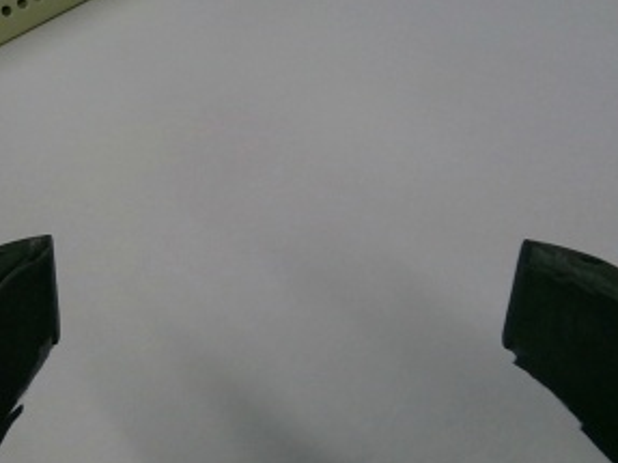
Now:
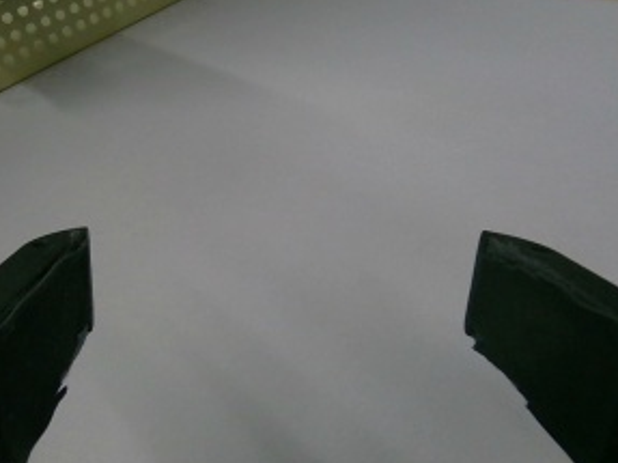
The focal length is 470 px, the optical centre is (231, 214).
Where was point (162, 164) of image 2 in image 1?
[158, 134]
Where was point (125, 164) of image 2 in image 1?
[119, 134]
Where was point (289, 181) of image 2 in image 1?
[297, 153]
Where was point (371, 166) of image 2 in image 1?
[386, 137]
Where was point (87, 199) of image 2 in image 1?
[77, 171]
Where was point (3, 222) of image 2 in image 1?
out of view
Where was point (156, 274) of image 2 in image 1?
[152, 254]
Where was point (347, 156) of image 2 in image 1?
[360, 125]
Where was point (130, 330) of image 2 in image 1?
[125, 316]
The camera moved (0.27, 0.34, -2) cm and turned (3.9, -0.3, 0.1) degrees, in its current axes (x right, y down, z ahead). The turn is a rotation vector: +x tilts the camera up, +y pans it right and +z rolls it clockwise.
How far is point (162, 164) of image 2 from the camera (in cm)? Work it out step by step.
Same point in image 1: (158, 134)
Lens distortion: small
With the camera's turn undone = (158, 134) rotated by (-3.9, 0.3, -0.1) degrees = (161, 167)
Shift in y = 167 - 164 = 3 px, too small to triangulate
Depth by eye ≈ 30.1 cm
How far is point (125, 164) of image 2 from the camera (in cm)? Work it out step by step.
Same point in image 1: (119, 134)
Lens distortion: small
With the camera's turn undone = (119, 134) rotated by (-3.9, 0.3, -0.1) degrees = (123, 167)
Shift in y = 167 - 164 = 3 px, too small to triangulate
Depth by eye ≈ 30.8 cm
